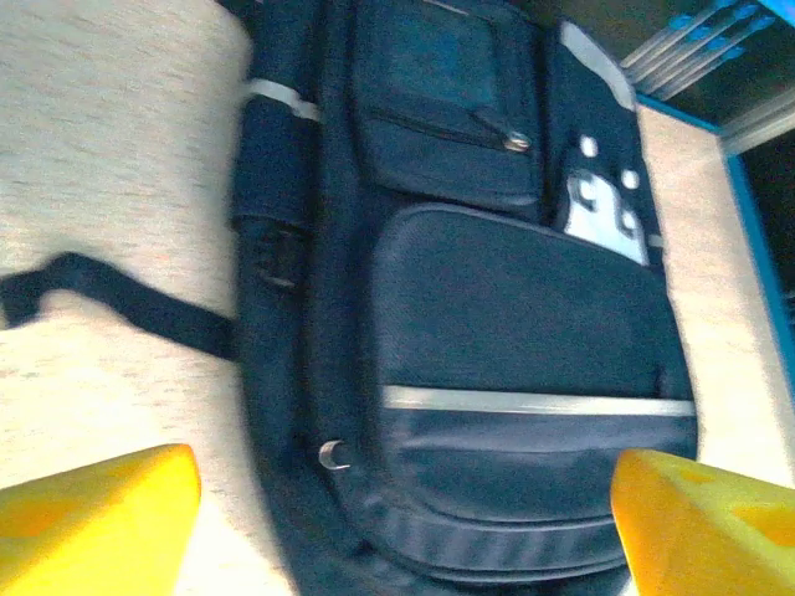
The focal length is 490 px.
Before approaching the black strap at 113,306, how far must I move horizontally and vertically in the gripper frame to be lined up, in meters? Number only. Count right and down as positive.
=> (-0.155, 0.047)
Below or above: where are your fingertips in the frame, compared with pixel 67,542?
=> above
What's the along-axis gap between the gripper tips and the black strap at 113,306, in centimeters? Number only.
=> 15.4
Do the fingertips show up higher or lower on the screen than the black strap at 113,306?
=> lower
